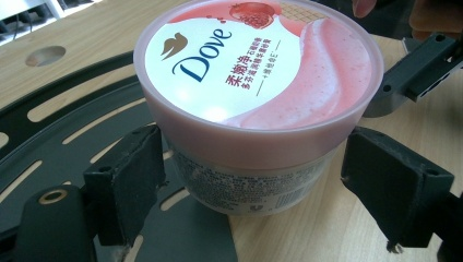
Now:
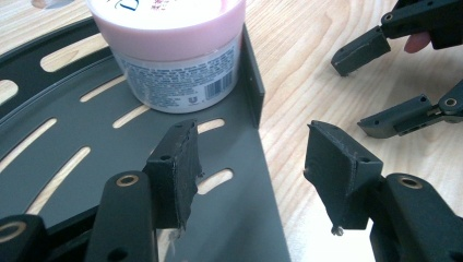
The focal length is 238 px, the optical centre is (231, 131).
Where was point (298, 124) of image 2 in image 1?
hidden
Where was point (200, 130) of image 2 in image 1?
[165, 159]
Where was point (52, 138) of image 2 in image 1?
[38, 176]
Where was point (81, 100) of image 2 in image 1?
[63, 143]
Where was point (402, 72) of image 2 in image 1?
hidden
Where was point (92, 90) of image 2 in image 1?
[74, 132]
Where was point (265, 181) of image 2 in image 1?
hidden
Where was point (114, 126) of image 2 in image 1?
[92, 161]
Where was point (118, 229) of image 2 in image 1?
on the gripper
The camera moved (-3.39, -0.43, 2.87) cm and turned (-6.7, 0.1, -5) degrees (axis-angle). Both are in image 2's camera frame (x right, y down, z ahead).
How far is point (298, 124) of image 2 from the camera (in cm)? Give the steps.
In image 1: hidden, so can't triangulate
Depth ≈ 17.6 cm
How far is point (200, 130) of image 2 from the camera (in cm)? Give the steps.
In image 1: (165, 159)
Lens distortion: small
With the camera's turn undone = (165, 159) rotated by (6.7, -0.1, 5) degrees = (164, 125)
Disparity in x = 164 - 200 = -36 px
Pixels from centre = 164 - 231 = -67 px
Depth = (focal length × move right - pixels from centre × move ahead) / disparity = (238 × (-3.39) - (-67) × 2.87) / (-36) = (-806.82 - (-192.29)) / (-36) = -614.53 / (-36) = 17.1 cm
